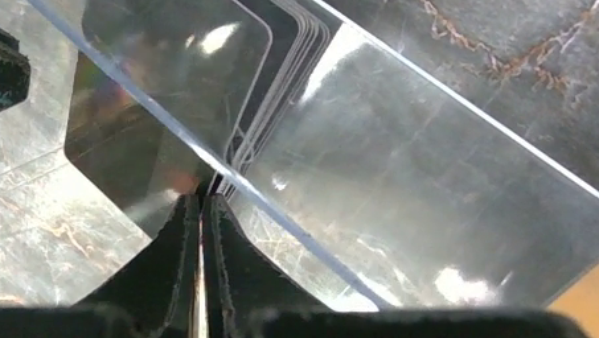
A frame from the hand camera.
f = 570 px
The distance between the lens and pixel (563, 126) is 12.7 cm.
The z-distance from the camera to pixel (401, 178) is 14.1 cm.
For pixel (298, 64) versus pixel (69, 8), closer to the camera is pixel (69, 8).
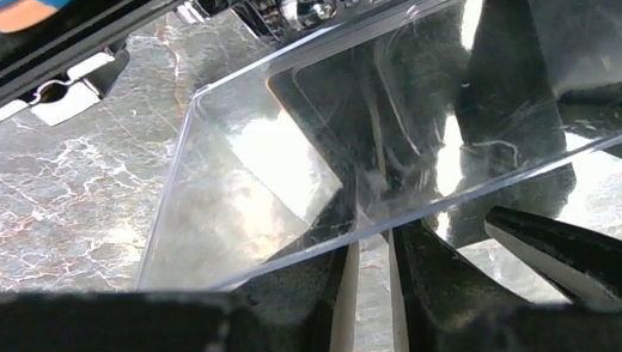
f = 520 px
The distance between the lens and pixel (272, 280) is 8.7 cm.
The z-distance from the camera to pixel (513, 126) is 13.1 cm.
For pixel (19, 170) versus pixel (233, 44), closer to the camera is pixel (233, 44).
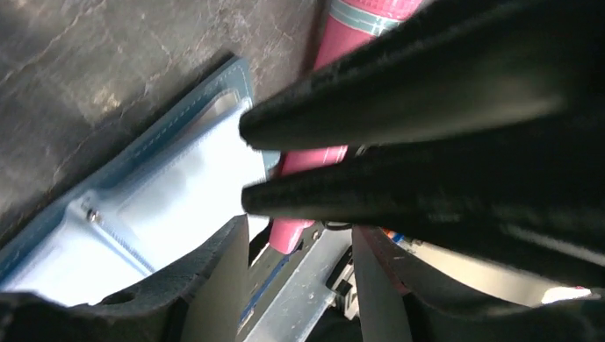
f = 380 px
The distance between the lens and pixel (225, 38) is 14.3 cm.
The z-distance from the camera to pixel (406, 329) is 6.7 cm.
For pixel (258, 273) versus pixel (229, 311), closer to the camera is pixel (229, 311).
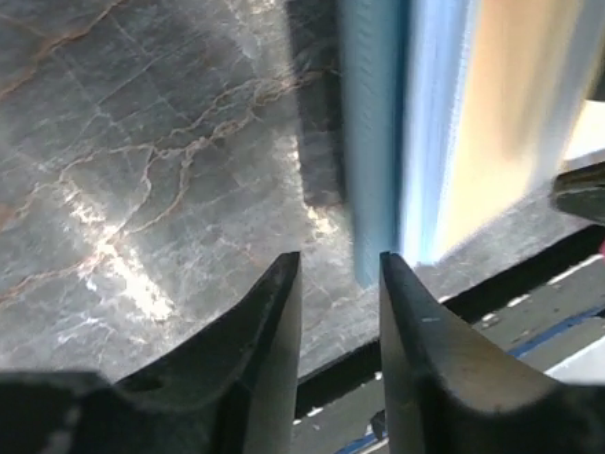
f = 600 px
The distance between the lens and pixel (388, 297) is 12.3 cm.
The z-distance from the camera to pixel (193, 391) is 7.1 cm.
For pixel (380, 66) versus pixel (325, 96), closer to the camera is pixel (380, 66).
